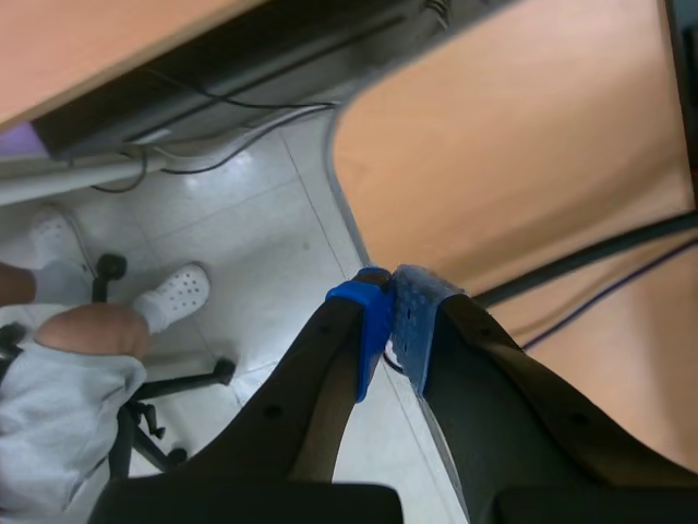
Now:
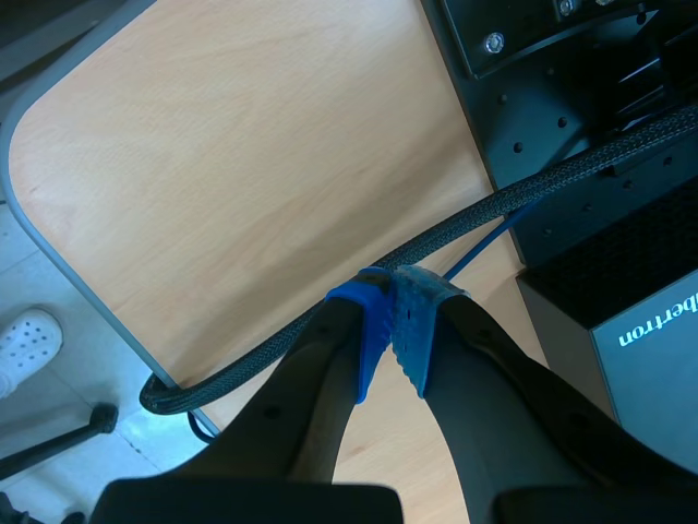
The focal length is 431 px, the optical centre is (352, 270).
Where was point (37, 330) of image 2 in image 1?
[193, 282]
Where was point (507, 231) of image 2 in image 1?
[697, 249]
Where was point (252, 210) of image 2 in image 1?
[491, 189]
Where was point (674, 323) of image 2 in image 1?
out of view
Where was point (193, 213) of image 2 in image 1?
[447, 184]
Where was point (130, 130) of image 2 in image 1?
[423, 116]
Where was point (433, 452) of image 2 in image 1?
hidden
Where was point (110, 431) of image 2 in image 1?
[227, 384]
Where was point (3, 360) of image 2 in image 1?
[164, 301]
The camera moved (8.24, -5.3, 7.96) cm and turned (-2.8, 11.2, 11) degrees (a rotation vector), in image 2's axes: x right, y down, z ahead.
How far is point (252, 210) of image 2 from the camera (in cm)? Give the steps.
Same point in image 1: (491, 189)
Lens distortion: small
Without the rotation = (491, 189) rotated by (2.8, -11.2, -11) degrees = (385, 154)
Disparity in x = 385 - 252 = 133 px
Pixels from centre = 385 - 352 = 33 px
Depth = (focal length × move right - pixels from centre × move ahead) / disparity = (431 × 8.24 - 33 × 7.96) / 133 = (3551.44 - 262.68) / 133 = 3288.76 / 133 = 24.7 cm
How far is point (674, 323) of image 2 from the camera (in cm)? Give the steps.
Same point in image 1: out of view, so can't triangulate
Estimated depth ≈ 23.3 cm
